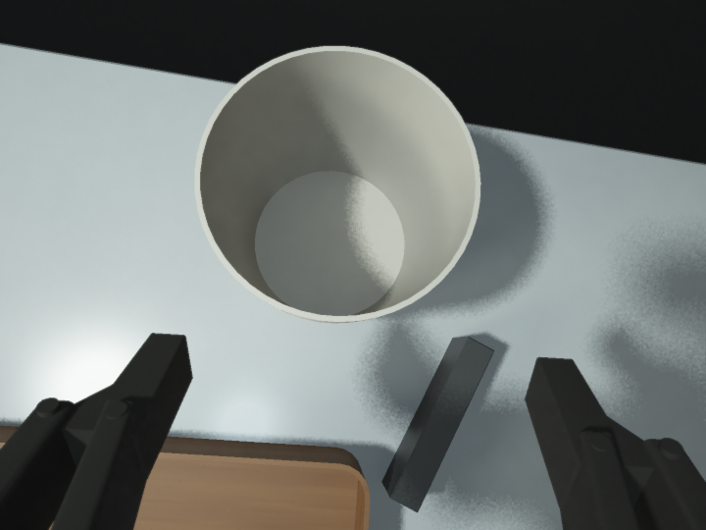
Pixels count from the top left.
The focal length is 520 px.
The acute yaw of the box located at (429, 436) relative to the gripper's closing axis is 65°.
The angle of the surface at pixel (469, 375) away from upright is 90°.
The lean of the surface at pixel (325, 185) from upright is 90°.
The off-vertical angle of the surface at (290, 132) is 3°.
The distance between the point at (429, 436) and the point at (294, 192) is 151 millimeters.
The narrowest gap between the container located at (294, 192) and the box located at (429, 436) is 43 millimeters.
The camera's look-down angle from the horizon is 80°.
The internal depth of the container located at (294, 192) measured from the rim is 114 millimeters.
